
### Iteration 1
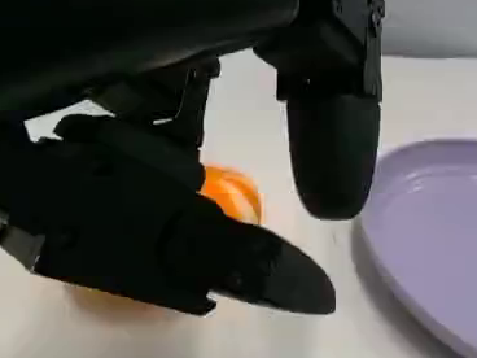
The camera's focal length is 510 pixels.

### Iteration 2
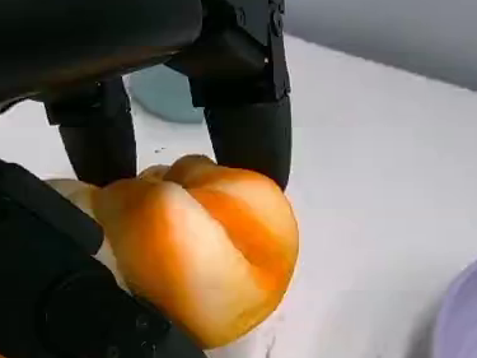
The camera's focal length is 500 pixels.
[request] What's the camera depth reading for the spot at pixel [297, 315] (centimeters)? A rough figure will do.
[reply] That's 22 cm.
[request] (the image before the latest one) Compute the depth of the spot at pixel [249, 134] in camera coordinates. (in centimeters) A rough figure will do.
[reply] About 37 cm from the camera.
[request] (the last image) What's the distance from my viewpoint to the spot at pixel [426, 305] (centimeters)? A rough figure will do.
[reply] About 24 cm from the camera.
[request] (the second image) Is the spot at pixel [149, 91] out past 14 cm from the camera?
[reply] Yes
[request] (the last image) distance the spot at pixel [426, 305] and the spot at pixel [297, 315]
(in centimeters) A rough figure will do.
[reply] About 7 cm apart.
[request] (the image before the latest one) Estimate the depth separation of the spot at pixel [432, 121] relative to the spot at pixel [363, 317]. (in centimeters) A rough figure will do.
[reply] 16 cm farther.
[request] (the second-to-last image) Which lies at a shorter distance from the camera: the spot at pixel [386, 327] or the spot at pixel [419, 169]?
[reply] That's the spot at pixel [386, 327].
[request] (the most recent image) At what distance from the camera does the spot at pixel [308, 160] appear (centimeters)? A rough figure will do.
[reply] About 31 cm.
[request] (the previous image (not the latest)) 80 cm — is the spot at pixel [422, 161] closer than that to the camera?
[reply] Yes
